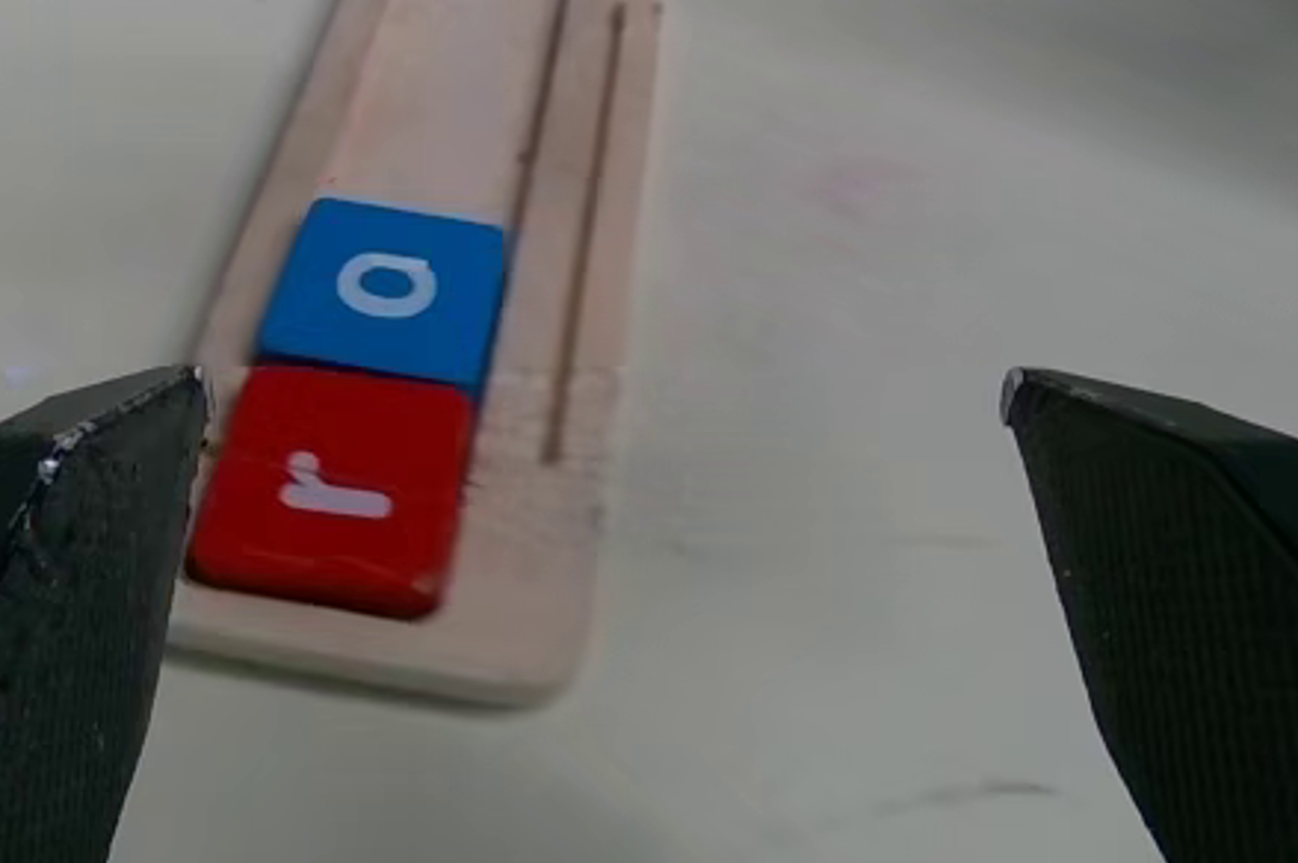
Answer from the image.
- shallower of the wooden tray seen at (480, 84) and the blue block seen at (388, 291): the blue block
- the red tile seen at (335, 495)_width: 0.03 meters
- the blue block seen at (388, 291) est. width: 0.03 meters
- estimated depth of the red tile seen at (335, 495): 0.15 meters
